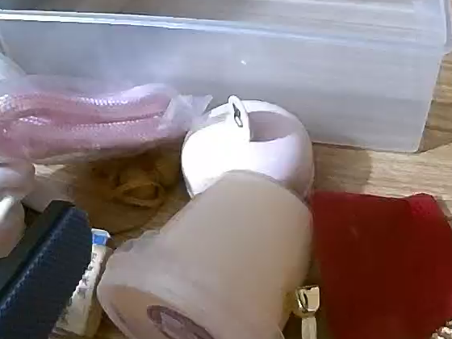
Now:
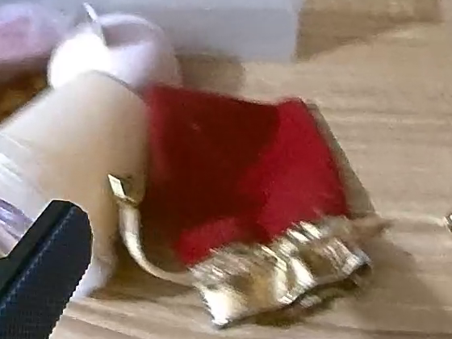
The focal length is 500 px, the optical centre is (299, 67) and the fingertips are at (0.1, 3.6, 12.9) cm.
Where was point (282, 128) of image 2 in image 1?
[419, 226]
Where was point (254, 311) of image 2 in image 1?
out of view
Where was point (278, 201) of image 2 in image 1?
[430, 300]
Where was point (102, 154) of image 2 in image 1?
[277, 265]
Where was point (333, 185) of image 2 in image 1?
out of view
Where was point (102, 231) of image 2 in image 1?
[277, 337]
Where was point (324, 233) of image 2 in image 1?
out of view
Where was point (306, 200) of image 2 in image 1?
out of view
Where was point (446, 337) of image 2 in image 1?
out of view
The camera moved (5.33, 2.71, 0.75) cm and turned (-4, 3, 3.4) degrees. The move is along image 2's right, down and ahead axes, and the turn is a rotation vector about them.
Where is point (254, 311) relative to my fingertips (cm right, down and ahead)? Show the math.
In image 1: out of view, so can't triangulate
Depth ≈ 14.3 cm
Right of the camera ≈ -1.4 cm
Down from the camera ≈ 7.7 cm
From the fingertips = (right, down, depth) − fingertips = (-1.4, 7.7, 14.3) − (0.1, 3.6, 12.9) = (-1.5, 4.1, 1.4) cm
Between the fingers? no
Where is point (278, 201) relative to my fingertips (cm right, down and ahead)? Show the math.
In image 1: (430, 300)
Lens distortion: too large to triangulate
Depth ≈ 18.2 cm
Right of the camera = (x − centre x) × depth / focal length = (278 − 299) × 18.2 / 500 = -0.8 cm
Down from the camera = (y − centre y) × depth / focal length = (201 − 67) × 18.2 / 500 = 4.9 cm
From the fingertips = (right, down, depth) − fingertips = (-0.8, 4.9, 18.2) − (0.1, 3.6, 12.9) = (-0.9, 1.3, 5.3) cm
Between the fingers? no
